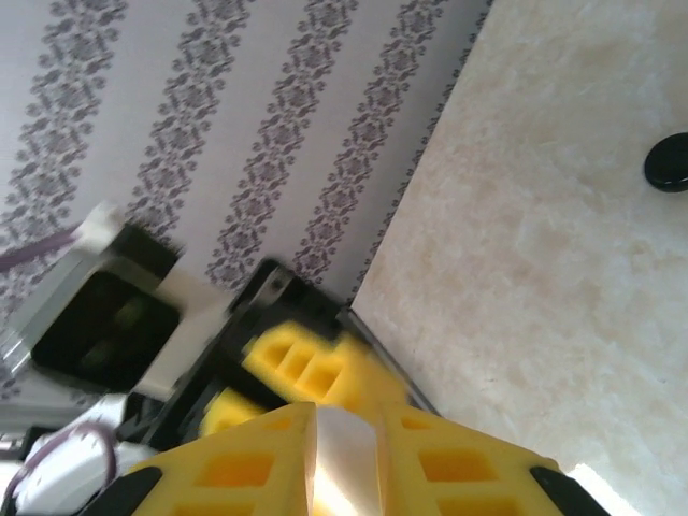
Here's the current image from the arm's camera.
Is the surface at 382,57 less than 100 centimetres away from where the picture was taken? Yes.
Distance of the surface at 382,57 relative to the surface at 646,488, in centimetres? 61.6
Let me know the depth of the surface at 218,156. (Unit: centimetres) 61.7
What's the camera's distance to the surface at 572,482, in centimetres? 6.0
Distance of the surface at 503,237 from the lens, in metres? 0.494
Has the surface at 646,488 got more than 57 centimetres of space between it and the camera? No.
